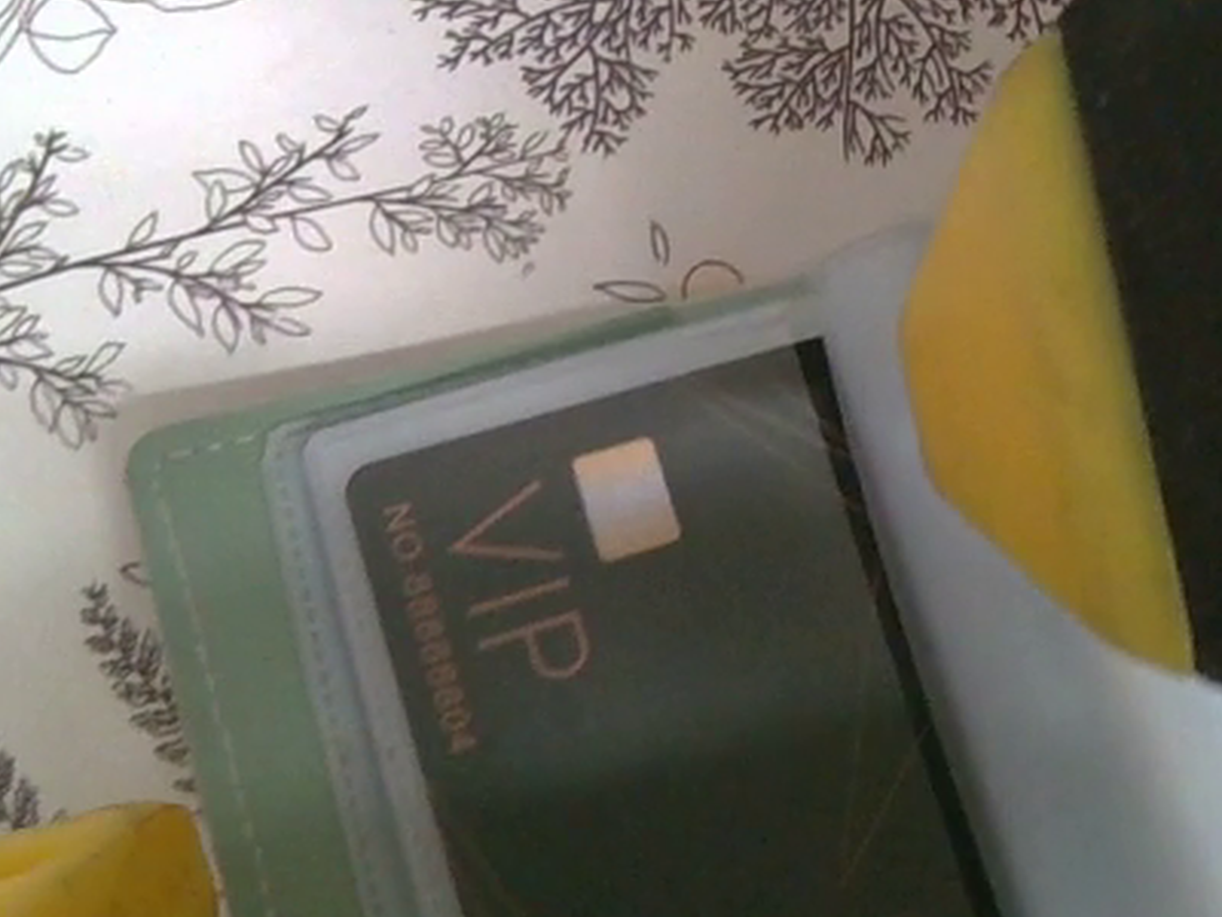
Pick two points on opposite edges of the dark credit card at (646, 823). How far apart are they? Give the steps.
Actual size ≈ 4.9 cm
Endpoints: (456, 879), (934, 740)
Size in pixels = √((934 - 456)² + (879 - 740)²) = 498 px
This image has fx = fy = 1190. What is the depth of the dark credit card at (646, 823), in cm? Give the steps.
Depth = focal length · actual size / size in pixels = 1190 · 4.9 / 498 = 11.7 cm
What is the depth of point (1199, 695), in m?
0.12
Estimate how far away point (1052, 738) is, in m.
0.12
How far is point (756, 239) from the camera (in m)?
0.14
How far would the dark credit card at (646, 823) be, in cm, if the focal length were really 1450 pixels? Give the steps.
Depth = focal length · actual size / size in pixels = 1450 · 4.9 / 498 = 14.3 cm
